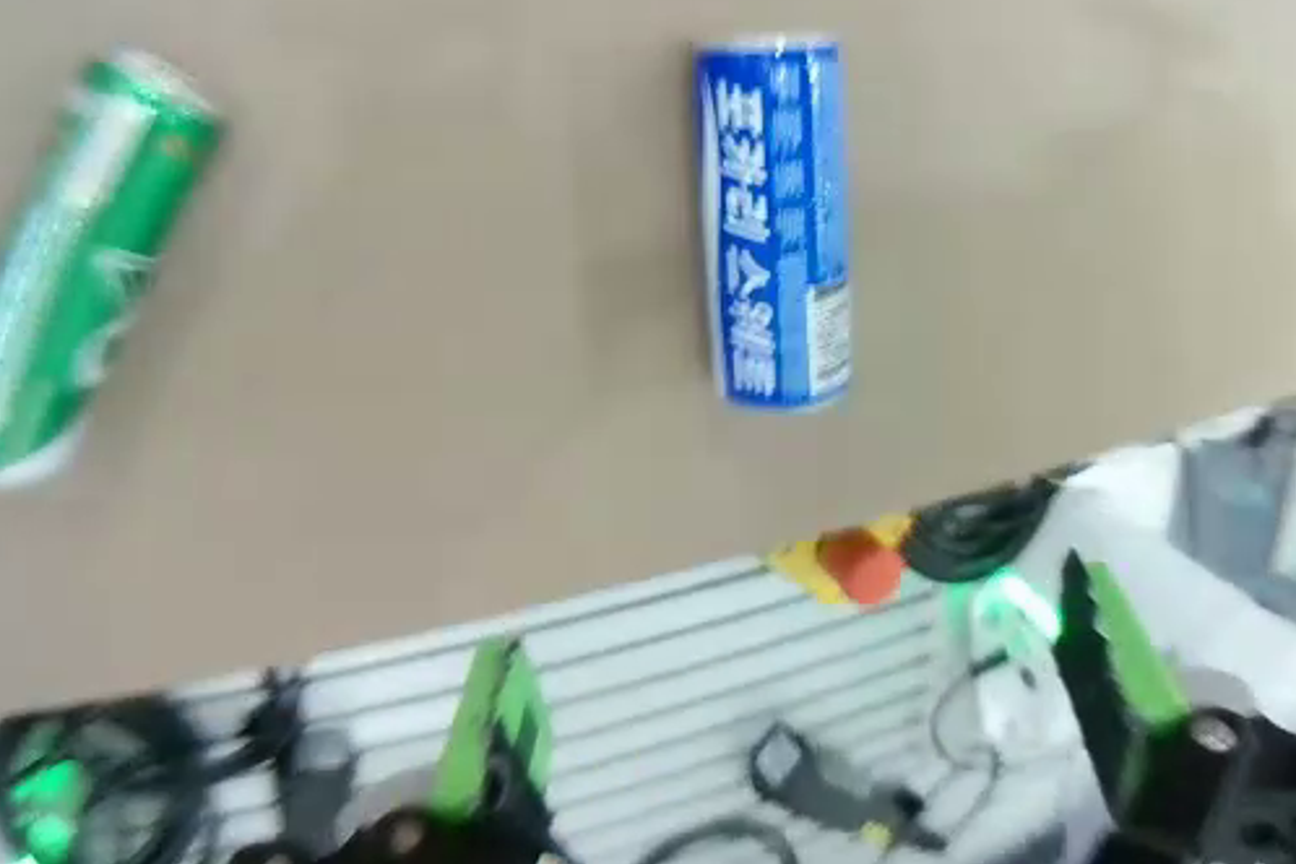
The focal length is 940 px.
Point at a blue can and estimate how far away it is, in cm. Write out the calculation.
Pixel: (771, 219)
Edge pixels: (767, 40), (779, 407)
Span in pixels = √((779 - 767)² + (407 - 40)²) = 367 px
True span ≈ 12.9 cm
Depth = focal length · true span / span in pixels = 940 · 12.9 / 367 = 33.0 cm
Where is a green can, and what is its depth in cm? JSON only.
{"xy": [71, 266], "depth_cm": 22.2}
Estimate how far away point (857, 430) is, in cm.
42.3
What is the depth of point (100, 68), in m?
0.216
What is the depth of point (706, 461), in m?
0.394
